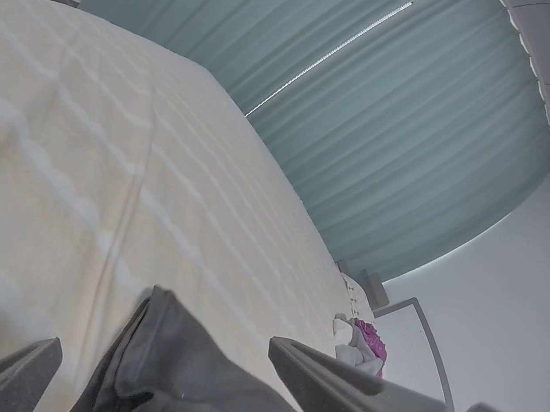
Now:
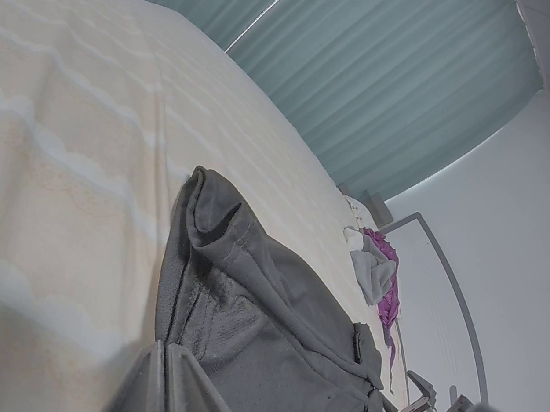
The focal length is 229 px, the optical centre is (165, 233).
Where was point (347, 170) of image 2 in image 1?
[349, 248]
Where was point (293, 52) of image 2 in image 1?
[312, 125]
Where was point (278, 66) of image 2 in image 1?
[295, 136]
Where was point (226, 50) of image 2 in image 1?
[247, 114]
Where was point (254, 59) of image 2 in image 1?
[273, 126]
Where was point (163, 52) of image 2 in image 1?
[168, 117]
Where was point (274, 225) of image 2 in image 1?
[245, 341]
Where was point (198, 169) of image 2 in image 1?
[152, 290]
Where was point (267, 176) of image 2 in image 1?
[253, 273]
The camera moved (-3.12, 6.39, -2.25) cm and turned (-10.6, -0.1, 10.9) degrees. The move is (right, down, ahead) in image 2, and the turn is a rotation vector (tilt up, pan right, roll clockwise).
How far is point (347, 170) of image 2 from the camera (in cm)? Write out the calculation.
Same point in image 1: (349, 248)
Lens distortion: too large to triangulate
Depth ≈ 144.2 cm
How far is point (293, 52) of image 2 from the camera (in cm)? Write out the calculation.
Same point in image 1: (312, 125)
Lens distortion: too large to triangulate
Depth ≈ 105.2 cm
